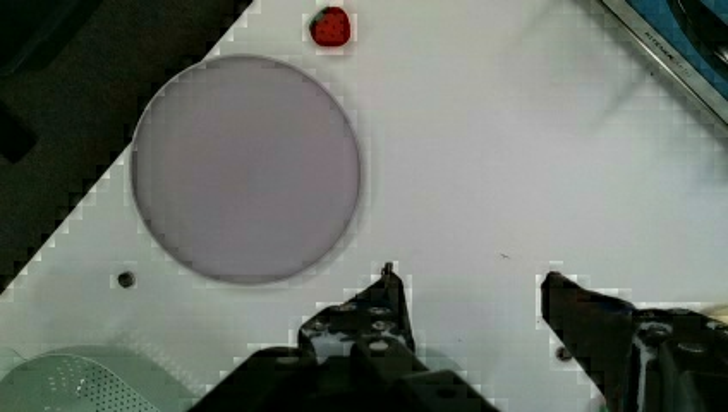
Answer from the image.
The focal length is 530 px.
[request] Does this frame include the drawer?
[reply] No.
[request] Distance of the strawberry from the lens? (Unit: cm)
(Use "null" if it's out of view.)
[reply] 54.8
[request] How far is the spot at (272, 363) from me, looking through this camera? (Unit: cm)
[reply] 10.4
